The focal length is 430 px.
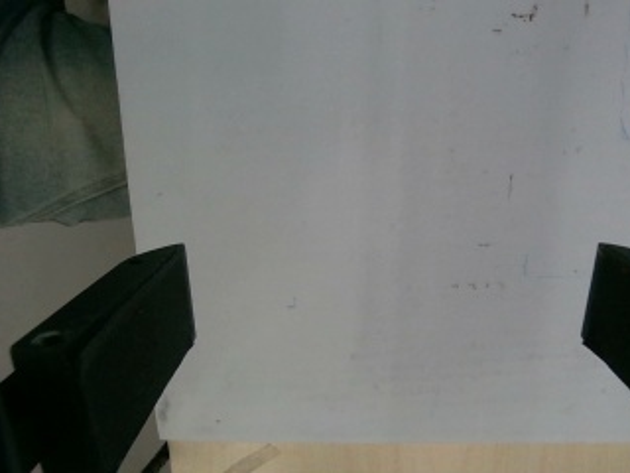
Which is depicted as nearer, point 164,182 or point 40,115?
point 164,182

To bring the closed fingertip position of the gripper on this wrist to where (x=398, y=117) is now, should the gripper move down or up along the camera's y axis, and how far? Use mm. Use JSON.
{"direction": "up", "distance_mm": 80}

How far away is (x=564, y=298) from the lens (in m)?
0.27

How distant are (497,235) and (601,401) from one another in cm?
14.2

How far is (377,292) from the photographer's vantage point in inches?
10.92

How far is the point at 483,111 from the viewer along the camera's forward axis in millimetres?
248

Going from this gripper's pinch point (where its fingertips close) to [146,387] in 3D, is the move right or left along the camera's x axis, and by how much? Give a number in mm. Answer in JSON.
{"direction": "left", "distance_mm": 48}

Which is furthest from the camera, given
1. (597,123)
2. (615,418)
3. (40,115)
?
(40,115)

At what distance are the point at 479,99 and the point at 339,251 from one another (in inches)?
4.93

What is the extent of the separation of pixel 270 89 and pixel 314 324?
151mm

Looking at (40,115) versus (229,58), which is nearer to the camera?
(229,58)

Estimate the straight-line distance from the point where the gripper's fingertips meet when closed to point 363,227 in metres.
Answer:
0.16

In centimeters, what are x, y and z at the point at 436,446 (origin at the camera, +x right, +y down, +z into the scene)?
(8.8, 15.2, 30.3)

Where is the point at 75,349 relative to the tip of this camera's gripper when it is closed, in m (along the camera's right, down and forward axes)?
(-0.051, 0.007, -0.050)

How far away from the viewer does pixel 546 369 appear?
27.7 cm

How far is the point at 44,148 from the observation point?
382 mm

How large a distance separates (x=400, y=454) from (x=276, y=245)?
0.18 metres

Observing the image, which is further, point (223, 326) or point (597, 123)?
point (223, 326)

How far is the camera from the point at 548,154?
0.25 meters

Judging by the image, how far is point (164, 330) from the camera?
0.09 metres

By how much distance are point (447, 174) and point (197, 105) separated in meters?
0.16

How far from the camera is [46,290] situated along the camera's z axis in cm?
94.8

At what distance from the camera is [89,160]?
1.266 ft

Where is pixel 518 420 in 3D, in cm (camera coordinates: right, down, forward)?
(14.2, 12.9, 28.7)

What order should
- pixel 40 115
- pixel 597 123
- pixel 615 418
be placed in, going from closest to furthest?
pixel 597 123 → pixel 615 418 → pixel 40 115

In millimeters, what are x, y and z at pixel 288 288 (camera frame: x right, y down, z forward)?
(-17, 34, 283)

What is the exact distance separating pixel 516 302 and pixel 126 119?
10.72 inches
